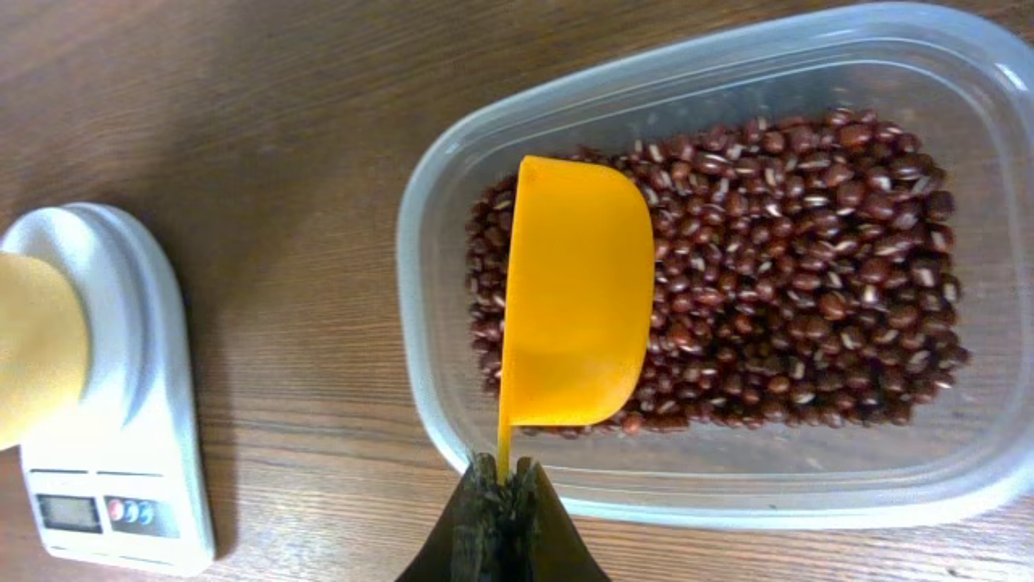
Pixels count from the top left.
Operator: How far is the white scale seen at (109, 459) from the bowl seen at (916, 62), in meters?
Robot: My estimate is 0.412 m.
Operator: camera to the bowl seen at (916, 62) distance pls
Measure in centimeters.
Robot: I'd say 12.0 cm.
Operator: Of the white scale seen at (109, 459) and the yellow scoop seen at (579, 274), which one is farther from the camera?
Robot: The white scale is the more distant one.
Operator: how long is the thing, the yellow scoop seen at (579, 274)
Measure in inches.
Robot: Somewhere around 2.2 in.
